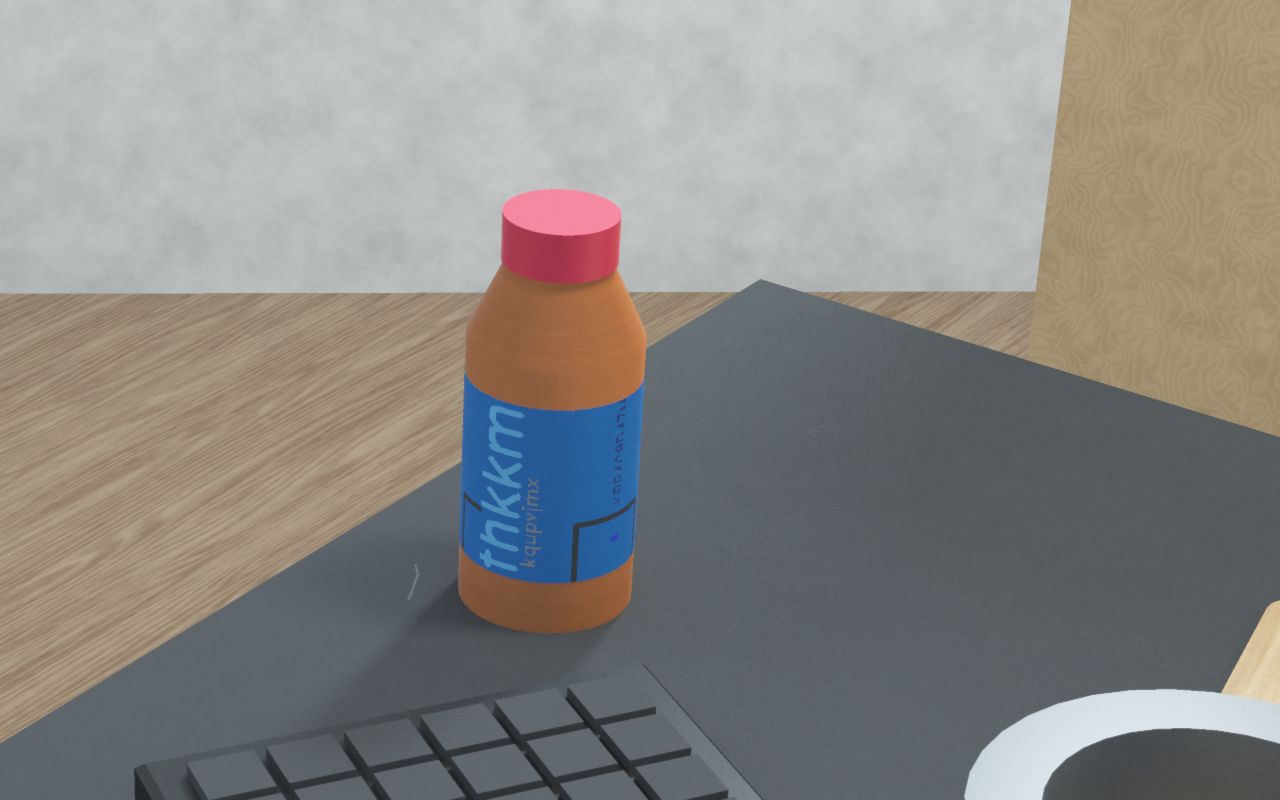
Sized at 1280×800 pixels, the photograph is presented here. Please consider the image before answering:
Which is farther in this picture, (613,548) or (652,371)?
(652,371)

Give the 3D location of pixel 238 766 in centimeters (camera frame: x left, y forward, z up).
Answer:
(9.1, 68.1, -8.3)

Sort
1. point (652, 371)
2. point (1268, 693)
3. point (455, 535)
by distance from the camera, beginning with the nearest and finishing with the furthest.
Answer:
point (1268, 693)
point (455, 535)
point (652, 371)

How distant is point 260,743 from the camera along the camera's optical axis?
695mm

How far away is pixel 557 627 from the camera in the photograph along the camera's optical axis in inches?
30.67

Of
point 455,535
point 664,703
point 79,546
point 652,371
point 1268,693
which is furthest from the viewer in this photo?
point 79,546

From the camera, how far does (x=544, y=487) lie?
0.760m

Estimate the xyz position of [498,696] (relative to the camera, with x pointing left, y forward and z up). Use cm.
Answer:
(3.4, 71.9, -7.1)

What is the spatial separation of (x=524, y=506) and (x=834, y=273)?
2426 mm

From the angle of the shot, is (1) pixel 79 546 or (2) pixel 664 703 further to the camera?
(1) pixel 79 546

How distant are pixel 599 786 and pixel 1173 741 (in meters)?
0.129

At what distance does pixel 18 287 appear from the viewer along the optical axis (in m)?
3.064

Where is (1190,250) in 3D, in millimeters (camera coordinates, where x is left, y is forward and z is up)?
(-219, 1191, 59)

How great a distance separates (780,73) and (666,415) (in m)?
2.197

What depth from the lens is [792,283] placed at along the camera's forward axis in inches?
124.88

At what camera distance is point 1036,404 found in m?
0.918

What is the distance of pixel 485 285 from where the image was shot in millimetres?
3128

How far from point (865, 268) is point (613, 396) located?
7.991 ft

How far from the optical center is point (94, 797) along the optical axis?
2.300 ft

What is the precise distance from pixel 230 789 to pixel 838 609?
19.5 cm

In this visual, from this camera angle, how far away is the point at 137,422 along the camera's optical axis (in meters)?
2.822

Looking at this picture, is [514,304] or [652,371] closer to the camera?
[514,304]

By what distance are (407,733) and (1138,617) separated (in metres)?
0.217
